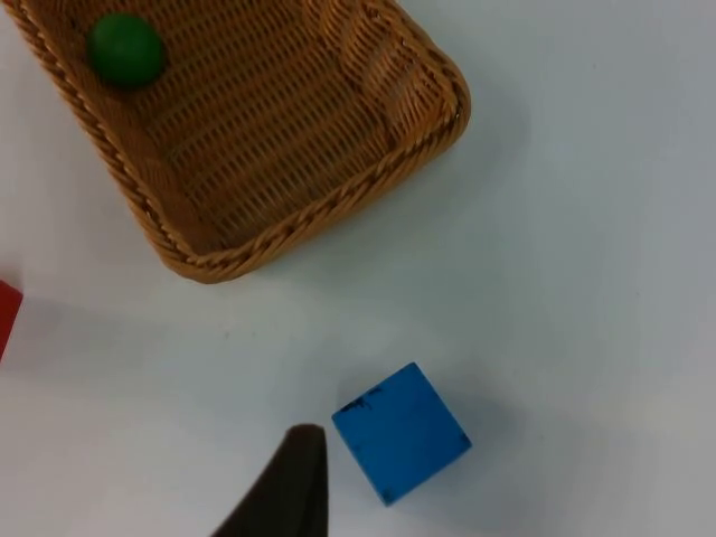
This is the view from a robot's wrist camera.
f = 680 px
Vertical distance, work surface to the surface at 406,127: 19 millimetres.
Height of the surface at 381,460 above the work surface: 50 millimetres.
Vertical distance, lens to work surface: 382 millimetres.
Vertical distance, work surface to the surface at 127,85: 26 millimetres.
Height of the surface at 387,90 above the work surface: 25 millimetres.
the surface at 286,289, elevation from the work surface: 0 millimetres.
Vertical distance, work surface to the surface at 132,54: 45 millimetres.
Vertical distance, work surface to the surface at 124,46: 49 millimetres.
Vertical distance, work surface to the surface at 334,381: 0 millimetres.
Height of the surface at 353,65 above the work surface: 19 millimetres.
